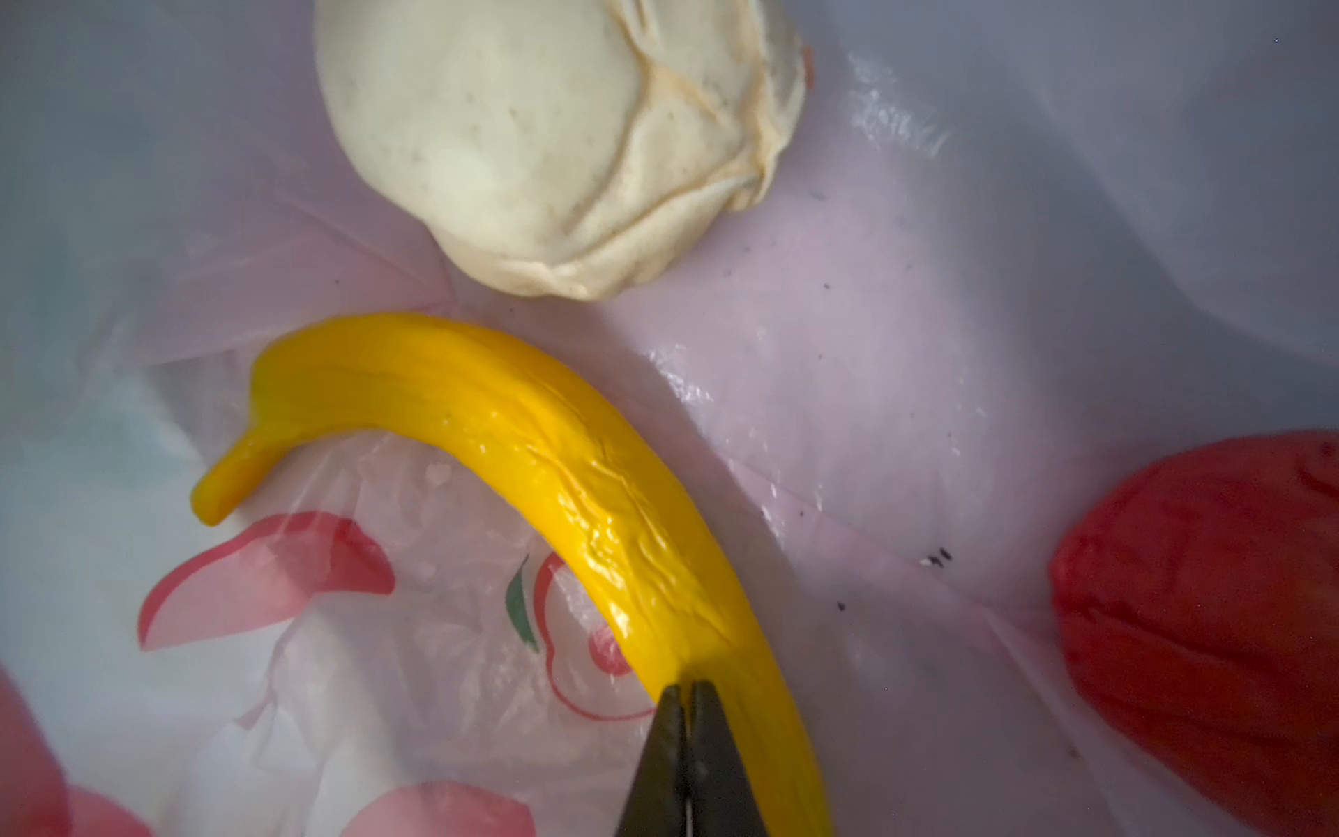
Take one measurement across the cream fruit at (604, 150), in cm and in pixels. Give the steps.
Actual size ≈ 7.2 cm
Edges: (344, 150), (783, 150)
Size in the image = 783 − 344 = 439 px
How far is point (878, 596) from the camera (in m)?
0.12
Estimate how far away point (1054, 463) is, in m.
0.12
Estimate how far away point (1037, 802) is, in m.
0.12
